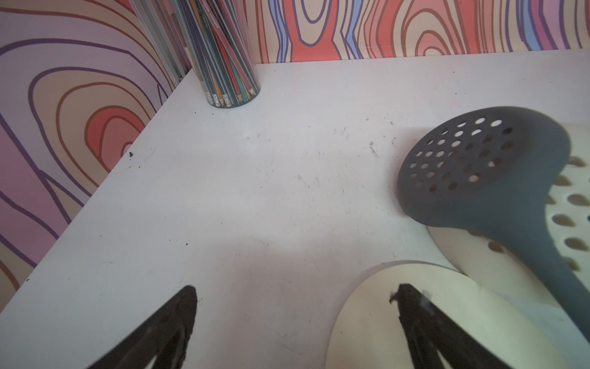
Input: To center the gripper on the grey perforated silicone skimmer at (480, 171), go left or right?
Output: With respect to the fingers, the grey perforated silicone skimmer at (480, 171) is located on the right.
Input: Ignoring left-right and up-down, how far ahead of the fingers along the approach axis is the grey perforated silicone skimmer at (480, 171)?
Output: Moving straight along its axis, the tool tip reaches the level of the grey perforated silicone skimmer at (480, 171) after 6.1cm.
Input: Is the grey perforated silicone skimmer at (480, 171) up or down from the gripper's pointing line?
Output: To aim directly at the grey perforated silicone skimmer at (480, 171), the end effector must shift, in its own frame, up.
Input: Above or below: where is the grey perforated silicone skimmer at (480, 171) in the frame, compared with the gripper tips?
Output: In the frame, the grey perforated silicone skimmer at (480, 171) is above the gripper tips.
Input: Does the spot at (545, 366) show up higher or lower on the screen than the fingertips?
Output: In the picture, the spot at (545, 366) appears lower than the fingertips.
